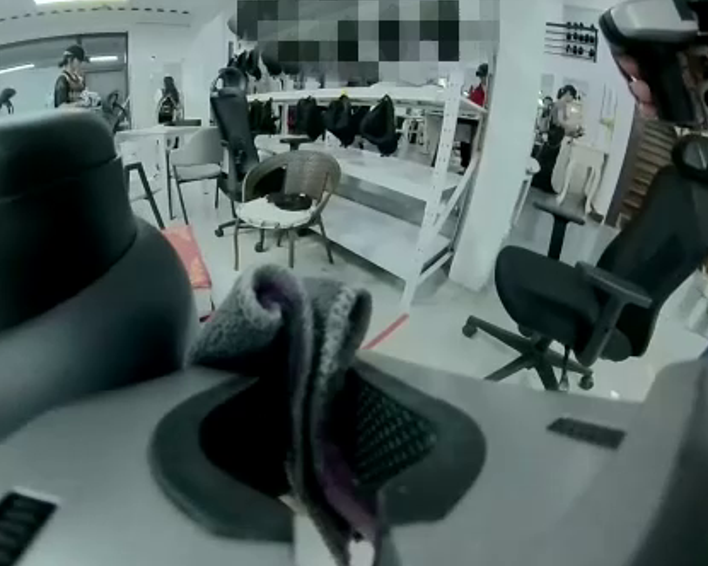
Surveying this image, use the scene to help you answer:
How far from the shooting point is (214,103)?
1.21m

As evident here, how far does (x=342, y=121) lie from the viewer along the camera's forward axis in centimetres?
110.1

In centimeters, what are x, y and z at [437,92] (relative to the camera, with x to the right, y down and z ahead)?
(37.1, -73.8, 85.2)

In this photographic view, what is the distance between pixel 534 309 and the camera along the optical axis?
2.440 feet

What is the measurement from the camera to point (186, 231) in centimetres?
32.1

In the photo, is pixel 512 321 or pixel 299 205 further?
pixel 512 321

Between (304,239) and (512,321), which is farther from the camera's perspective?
(304,239)

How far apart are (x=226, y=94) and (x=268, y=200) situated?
69.0 centimetres

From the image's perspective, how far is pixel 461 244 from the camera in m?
1.55

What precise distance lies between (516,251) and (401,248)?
0.67m

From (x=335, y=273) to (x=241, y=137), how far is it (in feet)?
3.34

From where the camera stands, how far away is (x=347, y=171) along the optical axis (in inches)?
51.55

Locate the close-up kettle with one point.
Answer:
(45, 251)

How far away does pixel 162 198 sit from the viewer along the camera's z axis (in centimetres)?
215.5

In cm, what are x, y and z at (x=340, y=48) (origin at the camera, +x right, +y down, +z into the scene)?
(-2.0, -120.7, 99.3)

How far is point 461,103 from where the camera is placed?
3.022 feet

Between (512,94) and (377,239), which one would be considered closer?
(512,94)

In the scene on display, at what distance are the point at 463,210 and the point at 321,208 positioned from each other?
925 millimetres
